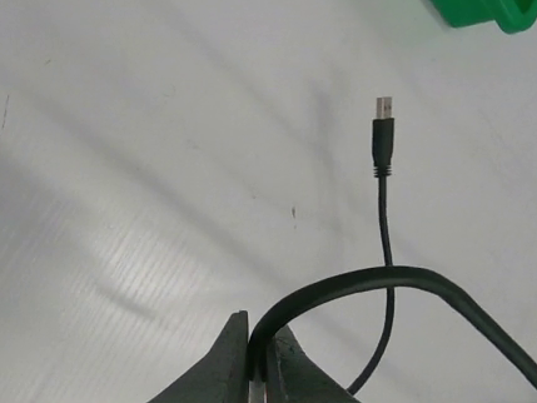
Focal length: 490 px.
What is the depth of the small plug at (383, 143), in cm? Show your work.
Actual size ≈ 4.8 cm
Edge pixels: (383, 98), (383, 175)
Size in pixels = 175 − 98 = 77 px
Depth = focal length × actual size ÷ size in pixels = 490 × 4.8 ÷ 77 = 30.5 cm
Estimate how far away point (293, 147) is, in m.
0.34
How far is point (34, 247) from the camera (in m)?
0.27
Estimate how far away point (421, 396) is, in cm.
43.9
